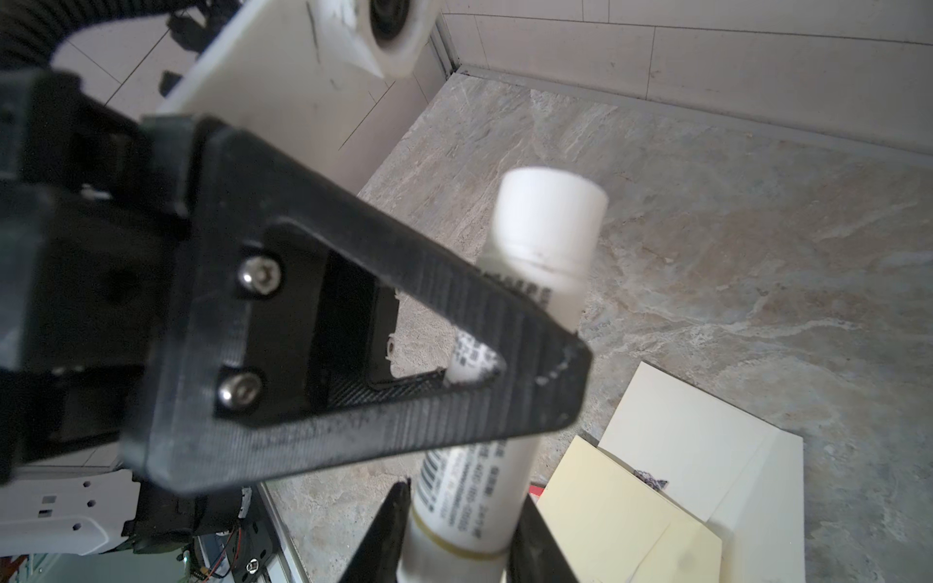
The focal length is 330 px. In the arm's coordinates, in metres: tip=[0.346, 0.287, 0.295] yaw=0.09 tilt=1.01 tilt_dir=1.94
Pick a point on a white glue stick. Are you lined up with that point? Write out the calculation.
White glue stick: pixel (471, 488)
Spot straight below the gripper: (558, 500)
Gap right in the image ≈ 0.017 m (measured parallel to the ground, though from here the point appears left of the landing spot)
Gap up in the image ≈ 0.002 m
Image right, in the arm's axes = (cos(yaw), sin(yaw)) = (cos(0.09), sin(0.09)) = (0.996, 0.090)
Image up, in the arm's axes = (-sin(yaw), cos(yaw)) = (-0.090, 0.996)
Move = gap right * image right + gap up * image up = 0.017 * (0.996, 0.090) + 0.002 * (-0.090, 0.996) = (0.017, 0.004) m
New position = tip + move = (0.346, 0.287) + (0.017, 0.004) = (0.363, 0.291) m
Distance to move = sqrt(0.017^2 + 0.004^2) = 0.017 m
Lined up (within 0.02 m)? 0.017 < 0.02, so yes
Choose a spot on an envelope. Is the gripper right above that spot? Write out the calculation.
Envelope: pixel (727, 462)
Spot straight below the gripper: (558, 500)
Gap right in the image ≈ 0.144 m
Gap up in the image ≈ 0.026 m
Image right, in the arm's axes = (cos(yaw), sin(yaw)) = (cos(0.09), sin(0.09)) = (0.996, 0.090)
Image up, in the arm's axes = (-sin(yaw), cos(yaw)) = (-0.090, 0.996)
Move = gap right * image right + gap up * image up = 0.144 * (0.996, 0.090) + 0.026 * (-0.090, 0.996) = (0.141, 0.039) m
New position = tip + move = (0.346, 0.287) + (0.141, 0.039) = (0.487, 0.326) m
Distance to move = sqrt(0.141^2 + 0.039^2) = 0.146 m
Lined up (within 0.02 m)? 0.146 >= 0.02, so no
